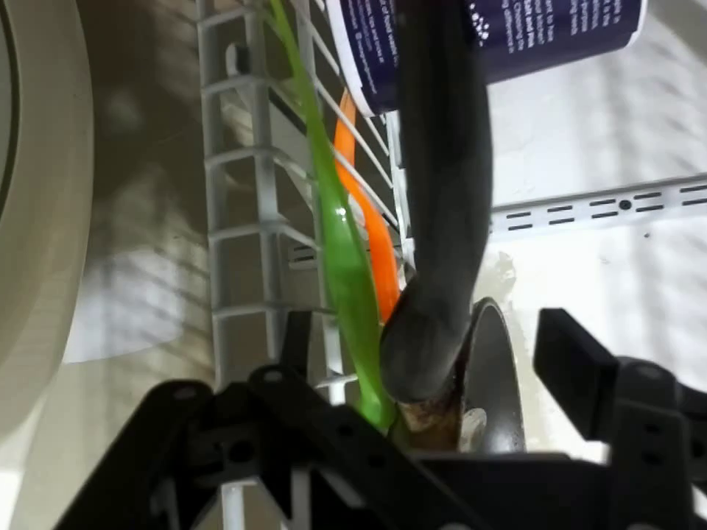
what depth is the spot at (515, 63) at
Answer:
272 mm
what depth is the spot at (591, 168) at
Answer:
478 mm
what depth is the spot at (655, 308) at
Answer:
465 mm
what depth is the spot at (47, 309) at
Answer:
292 mm
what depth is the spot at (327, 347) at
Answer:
210 mm
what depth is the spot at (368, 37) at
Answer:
250 mm
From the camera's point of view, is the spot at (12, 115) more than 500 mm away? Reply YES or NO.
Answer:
NO
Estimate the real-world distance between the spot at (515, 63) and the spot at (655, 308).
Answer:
293 mm
